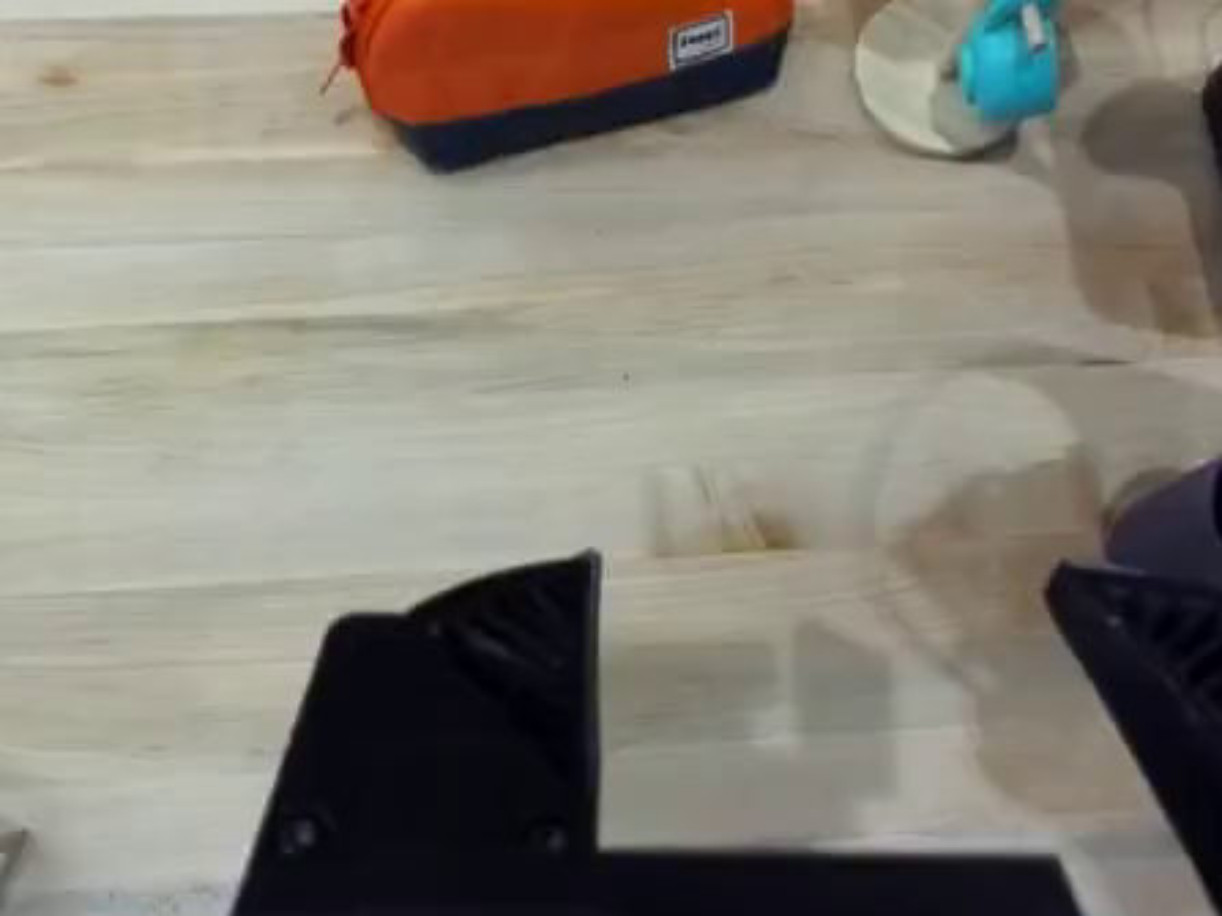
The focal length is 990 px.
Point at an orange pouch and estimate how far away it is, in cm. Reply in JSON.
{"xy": [498, 77], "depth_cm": 50.0}
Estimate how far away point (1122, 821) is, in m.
0.482
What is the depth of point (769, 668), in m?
0.492
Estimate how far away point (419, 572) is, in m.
0.497
